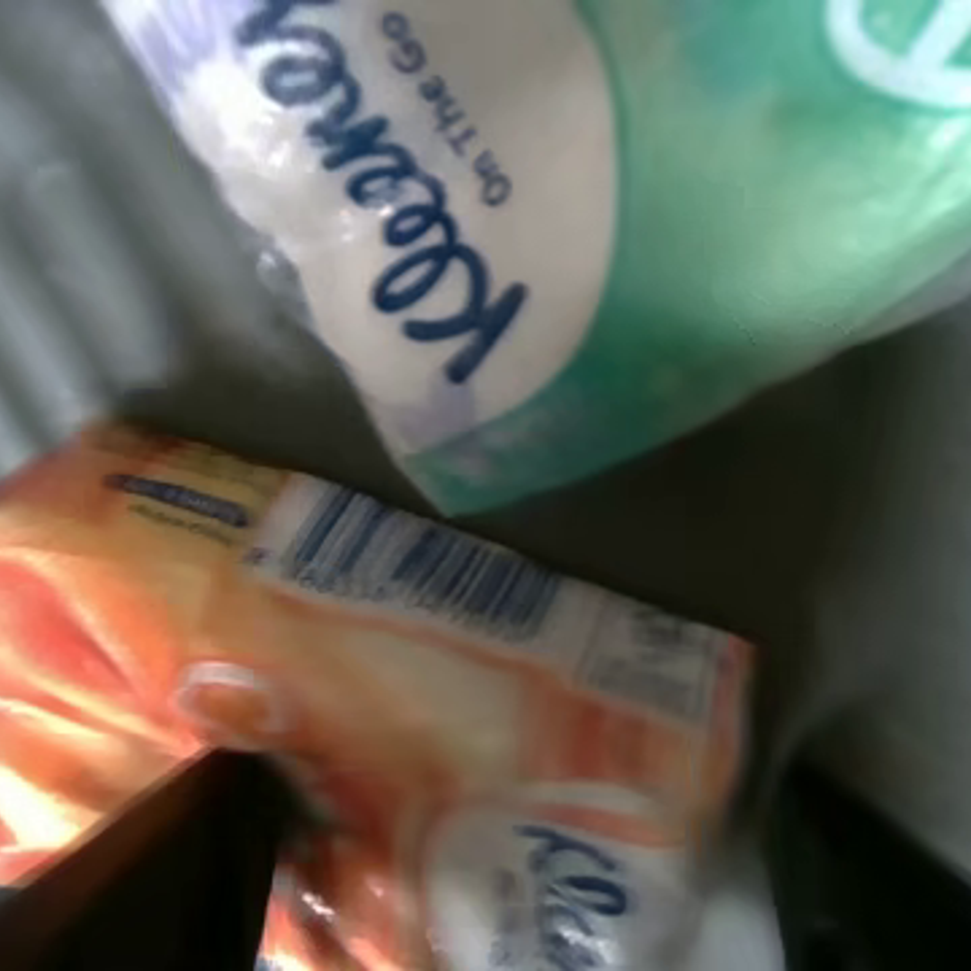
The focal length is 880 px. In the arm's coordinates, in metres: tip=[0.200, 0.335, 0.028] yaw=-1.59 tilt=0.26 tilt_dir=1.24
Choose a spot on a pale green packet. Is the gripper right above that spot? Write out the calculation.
Pale green packet: pixel (605, 200)
Spot straight below the gripper: (506, 798)
Error right in the image ≈ 0.012 m
Error up in the image ≈ 0.063 m
Image right, in the arm's axes = (cos(yaw), sin(yaw)) = (cos(-1.59), sin(-1.59)) = (-0.019, -1.000)
Image up, in the arm's axes = (-sin(yaw), cos(yaw)) = (1.000, -0.019)
Move = error right * image right + error up * image up = 0.012 * (-0.019, -1.000) + 0.063 * (1.000, -0.019) = (0.063, -0.013) m
Target = tip + move = (0.200, 0.335) + (0.063, -0.013) = (0.263, 0.322) m
Distance to move = sqrt(0.063^2 + (-0.013)^2) = 0.064 m
Lined up (within 0.02 m)? 0.064 >= 0.02, so no
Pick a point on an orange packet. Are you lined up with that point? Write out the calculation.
Orange packet: pixel (209, 605)
Spot straight below the gripper: (506, 798)
Error right in the image ≈ -0.020 m
Error up in the image ≈ 0.031 m
Image right, in the arm's axes = (cos(yaw), sin(yaw)) = (cos(-1.59), sin(-1.59)) = (-0.019, -1.000)
Image up, in the arm's axes = (-sin(yaw), cos(yaw)) = (1.000, -0.019)
Move = error right * image right + error up * image up = -0.020 * (-0.019, -1.000) + 0.031 * (1.000, -0.019) = (0.031, 0.019) m
Target = tip + move = (0.200, 0.335) + (0.031, 0.019) = (0.231, 0.354) m
Distance to move = sqrt(0.031^2 + 0.019^2) = 0.036 m
Lined up (within 0.02 m)? 0.036 >= 0.02, so no
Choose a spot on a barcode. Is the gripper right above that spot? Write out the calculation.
Barcode: pixel (370, 554)
Spot straight below the gripper: (506, 798)
Error right in the image ≈ -0.011 m
Error up in the image ≈ 0.032 m
Image right, in the arm's axes = (cos(yaw), sin(yaw)) = (cos(-1.59), sin(-1.59)) = (-0.019, -1.000)
Image up, in the arm's axes = (-sin(yaw), cos(yaw)) = (1.000, -0.019)
Move = error right * image right + error up * image up = -0.011 * (-0.019, -1.000) + 0.032 * (1.000, -0.019) = (0.032, 0.010) m
Target = tip + move = (0.200, 0.335) + (0.032, 0.010) = (0.232, 0.345) m
Distance to move = sqrt(0.032^2 + 0.010^2) = 0.034 m
Lined up (within 0.02 m)? 0.034 >= 0.02, so no
